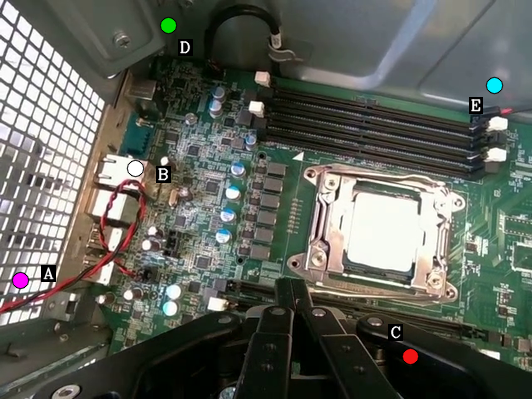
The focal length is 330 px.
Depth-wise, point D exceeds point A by 0.029 m.
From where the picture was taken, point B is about 0.173 m away.
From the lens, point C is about 0.091 m away.
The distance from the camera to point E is 0.186 m.
